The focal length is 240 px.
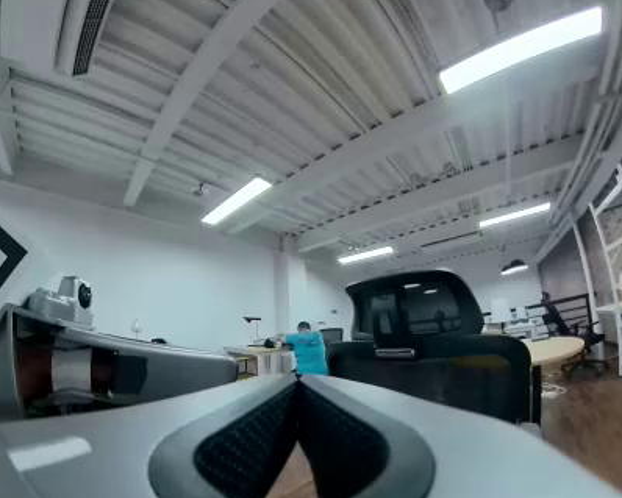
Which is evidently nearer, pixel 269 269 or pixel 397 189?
pixel 397 189

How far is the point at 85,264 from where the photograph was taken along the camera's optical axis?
93.23 inches

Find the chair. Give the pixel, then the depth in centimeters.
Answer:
[438, 342], 45.3 centimeters

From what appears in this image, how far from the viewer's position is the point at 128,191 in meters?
2.492

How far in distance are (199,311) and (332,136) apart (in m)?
3.170

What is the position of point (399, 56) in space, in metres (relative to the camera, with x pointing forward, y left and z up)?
(1.602, -0.742, 1.601)

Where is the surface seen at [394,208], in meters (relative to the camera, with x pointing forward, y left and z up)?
(3.779, -1.383, 0.675)

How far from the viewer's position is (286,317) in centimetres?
452.1

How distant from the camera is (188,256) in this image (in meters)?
3.494

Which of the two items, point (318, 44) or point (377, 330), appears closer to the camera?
point (377, 330)

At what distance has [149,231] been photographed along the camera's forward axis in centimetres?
309.1

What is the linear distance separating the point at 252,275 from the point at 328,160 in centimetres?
263.0

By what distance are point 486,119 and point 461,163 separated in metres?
0.853

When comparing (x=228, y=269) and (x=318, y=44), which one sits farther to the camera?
(x=228, y=269)

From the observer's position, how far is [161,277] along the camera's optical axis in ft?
10.254

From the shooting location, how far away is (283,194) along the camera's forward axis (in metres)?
3.165

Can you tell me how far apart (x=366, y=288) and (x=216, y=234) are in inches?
151.10

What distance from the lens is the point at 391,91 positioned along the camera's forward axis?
1.941 metres
